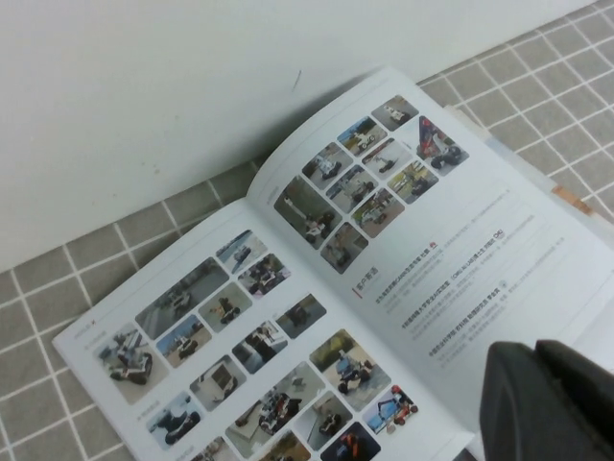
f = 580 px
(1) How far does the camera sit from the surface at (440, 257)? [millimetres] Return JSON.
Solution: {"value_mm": 504}
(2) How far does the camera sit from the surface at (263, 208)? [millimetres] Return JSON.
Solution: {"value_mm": 565}
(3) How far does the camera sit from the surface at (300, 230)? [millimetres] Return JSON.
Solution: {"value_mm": 543}
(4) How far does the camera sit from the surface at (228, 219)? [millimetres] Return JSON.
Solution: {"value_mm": 562}
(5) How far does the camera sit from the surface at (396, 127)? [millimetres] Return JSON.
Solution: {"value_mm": 553}
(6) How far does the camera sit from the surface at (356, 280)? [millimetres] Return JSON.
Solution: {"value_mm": 517}
